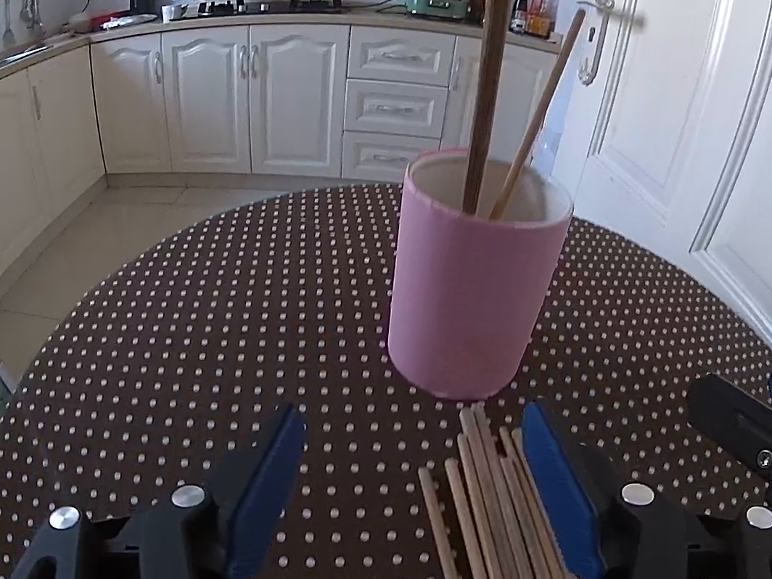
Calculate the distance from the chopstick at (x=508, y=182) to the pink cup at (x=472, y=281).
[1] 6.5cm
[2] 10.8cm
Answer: 1
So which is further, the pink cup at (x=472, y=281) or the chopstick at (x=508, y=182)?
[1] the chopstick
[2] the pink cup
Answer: 1
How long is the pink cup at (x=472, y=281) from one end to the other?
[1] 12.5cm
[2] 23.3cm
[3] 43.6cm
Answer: 1
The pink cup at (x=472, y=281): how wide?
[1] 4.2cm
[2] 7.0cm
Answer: 2
